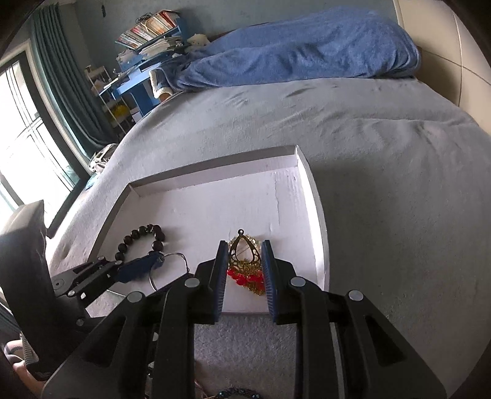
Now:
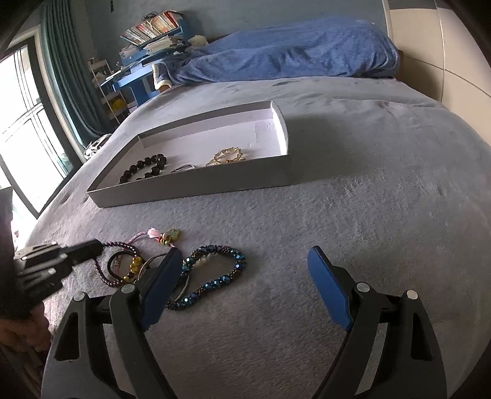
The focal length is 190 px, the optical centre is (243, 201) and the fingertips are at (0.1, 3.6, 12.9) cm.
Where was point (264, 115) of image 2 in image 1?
[285, 162]
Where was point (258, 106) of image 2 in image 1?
[277, 152]
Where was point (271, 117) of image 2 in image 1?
[294, 164]
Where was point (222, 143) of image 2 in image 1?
[234, 215]
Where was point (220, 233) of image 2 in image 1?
[241, 372]
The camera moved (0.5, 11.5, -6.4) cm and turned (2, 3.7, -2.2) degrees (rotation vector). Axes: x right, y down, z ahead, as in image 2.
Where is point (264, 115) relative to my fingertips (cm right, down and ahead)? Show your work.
Same point in image 1: (285, 162)
Lens distortion: too large to triangulate
Depth by eye ≈ 31.3 cm
Right of the camera ≈ 3.8 cm
Down from the camera ≈ -15.3 cm
Offset = (right, down, depth) − fingertips = (3.8, -15.3, 31.3) − (0.1, 3.6, 12.9) = (3.7, -18.9, 18.4) cm
Between the fingers? no
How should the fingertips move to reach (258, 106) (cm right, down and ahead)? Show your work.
Same point in image 1: (277, 152)
Lens distortion: too large to triangulate
Depth by eye ≈ 30.4 cm
Right of the camera ≈ 2.7 cm
Down from the camera ≈ -16.7 cm
Offset = (right, down, depth) − fingertips = (2.7, -16.7, 30.4) − (0.1, 3.6, 12.9) = (2.6, -20.3, 17.5) cm
Between the fingers? no
